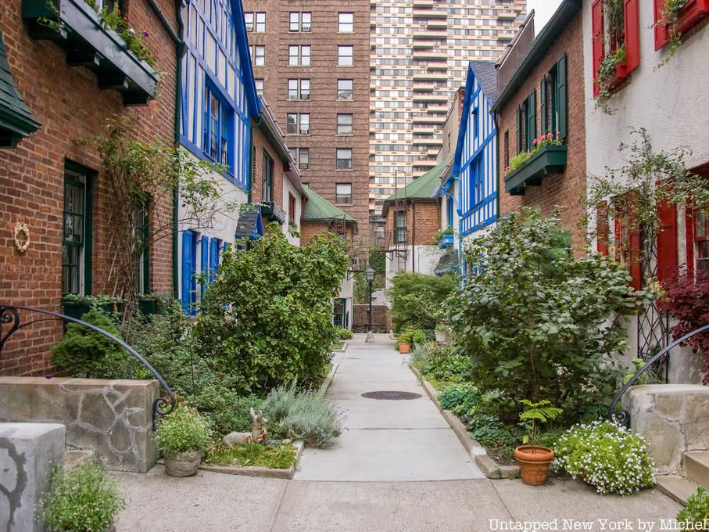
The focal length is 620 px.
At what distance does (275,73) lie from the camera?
132ft

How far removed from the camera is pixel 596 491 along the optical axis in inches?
209

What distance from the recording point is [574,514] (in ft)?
15.9

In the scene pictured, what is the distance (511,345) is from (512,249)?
100 centimetres

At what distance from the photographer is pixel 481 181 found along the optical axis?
1894 centimetres

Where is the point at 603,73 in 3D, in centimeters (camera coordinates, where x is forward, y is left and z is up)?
(897, -365, 282)

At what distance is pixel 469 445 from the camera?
265 inches

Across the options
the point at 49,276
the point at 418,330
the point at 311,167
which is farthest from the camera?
the point at 311,167

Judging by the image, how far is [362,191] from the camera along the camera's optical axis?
42.0m

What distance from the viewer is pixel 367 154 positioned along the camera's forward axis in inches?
1669

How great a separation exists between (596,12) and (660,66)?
251cm

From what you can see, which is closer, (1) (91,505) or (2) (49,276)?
(1) (91,505)

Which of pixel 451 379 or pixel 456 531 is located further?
pixel 451 379

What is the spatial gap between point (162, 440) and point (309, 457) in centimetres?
162

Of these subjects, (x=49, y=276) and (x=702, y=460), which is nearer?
(x=702, y=460)

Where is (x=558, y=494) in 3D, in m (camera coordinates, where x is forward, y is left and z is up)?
(5.30, -1.76, -1.97)

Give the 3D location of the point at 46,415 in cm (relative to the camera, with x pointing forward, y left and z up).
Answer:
(573, 281, -136)

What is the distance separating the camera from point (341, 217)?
35217 millimetres

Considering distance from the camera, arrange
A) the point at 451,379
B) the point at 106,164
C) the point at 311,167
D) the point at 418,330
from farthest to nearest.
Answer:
1. the point at 311,167
2. the point at 418,330
3. the point at 451,379
4. the point at 106,164

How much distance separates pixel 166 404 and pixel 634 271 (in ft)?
20.4

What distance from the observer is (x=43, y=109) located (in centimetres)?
647

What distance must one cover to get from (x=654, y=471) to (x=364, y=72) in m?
38.9

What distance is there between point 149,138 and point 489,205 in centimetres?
1067
